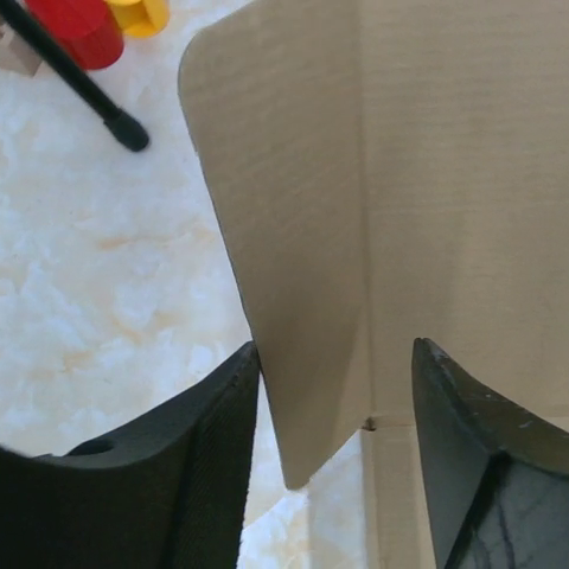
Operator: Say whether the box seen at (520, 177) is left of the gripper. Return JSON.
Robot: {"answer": false}
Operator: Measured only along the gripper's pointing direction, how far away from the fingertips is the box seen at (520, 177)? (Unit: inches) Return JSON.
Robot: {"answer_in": 1.5}
